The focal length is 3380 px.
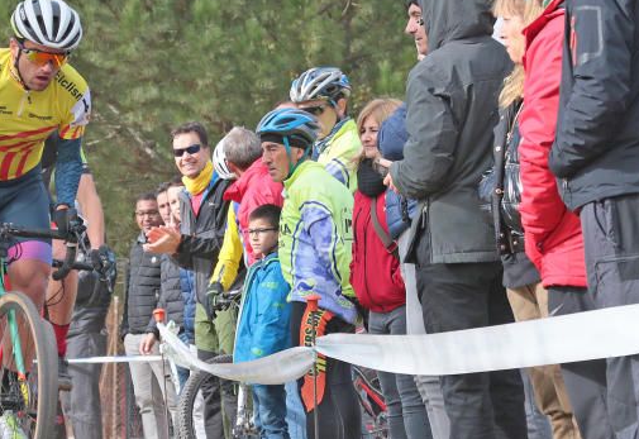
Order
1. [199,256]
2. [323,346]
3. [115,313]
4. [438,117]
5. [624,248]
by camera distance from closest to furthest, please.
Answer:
1. [624,248]
2. [438,117]
3. [323,346]
4. [199,256]
5. [115,313]

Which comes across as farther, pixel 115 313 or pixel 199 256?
pixel 115 313

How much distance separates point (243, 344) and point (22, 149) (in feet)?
6.34

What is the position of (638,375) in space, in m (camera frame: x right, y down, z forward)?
(1.08, 0.53, 11.43)

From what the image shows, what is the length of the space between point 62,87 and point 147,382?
9431 millimetres

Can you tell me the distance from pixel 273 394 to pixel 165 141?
3056cm

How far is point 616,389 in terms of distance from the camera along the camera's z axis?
11.6 metres

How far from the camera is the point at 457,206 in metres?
14.2

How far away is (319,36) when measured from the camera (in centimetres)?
4600

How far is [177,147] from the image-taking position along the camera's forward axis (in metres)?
24.0

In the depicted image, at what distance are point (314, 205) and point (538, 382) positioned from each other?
3.20 meters

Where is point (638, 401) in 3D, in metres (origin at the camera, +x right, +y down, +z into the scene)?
(1.08, 0.62, 11.41)

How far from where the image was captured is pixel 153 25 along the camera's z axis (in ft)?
149

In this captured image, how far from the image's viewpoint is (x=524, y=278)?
1374 cm

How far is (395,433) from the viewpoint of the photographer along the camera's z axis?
731 inches

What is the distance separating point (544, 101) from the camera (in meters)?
12.2

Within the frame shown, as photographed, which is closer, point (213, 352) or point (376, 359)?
point (376, 359)

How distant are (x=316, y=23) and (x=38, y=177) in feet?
92.6

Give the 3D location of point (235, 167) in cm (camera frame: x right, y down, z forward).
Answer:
(-53, -33, 2150)

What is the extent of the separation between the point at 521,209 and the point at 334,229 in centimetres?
487

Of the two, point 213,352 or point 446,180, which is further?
point 213,352

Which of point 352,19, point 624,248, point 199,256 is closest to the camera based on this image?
point 624,248

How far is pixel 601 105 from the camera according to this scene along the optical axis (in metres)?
11.3
